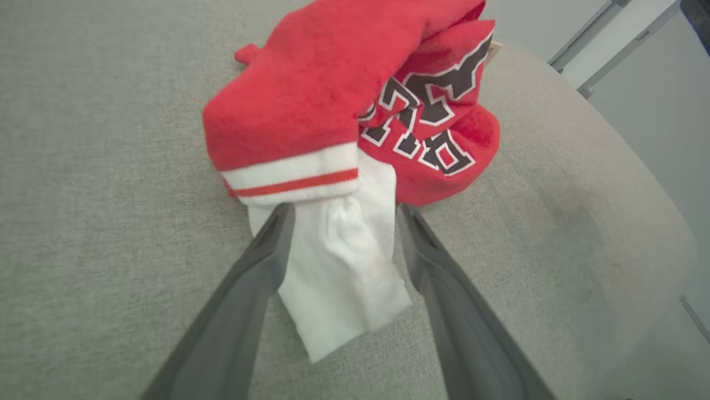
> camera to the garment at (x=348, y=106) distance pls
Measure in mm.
98 mm
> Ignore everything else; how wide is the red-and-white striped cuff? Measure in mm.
17 mm
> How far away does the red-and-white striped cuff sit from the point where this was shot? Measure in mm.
105 mm
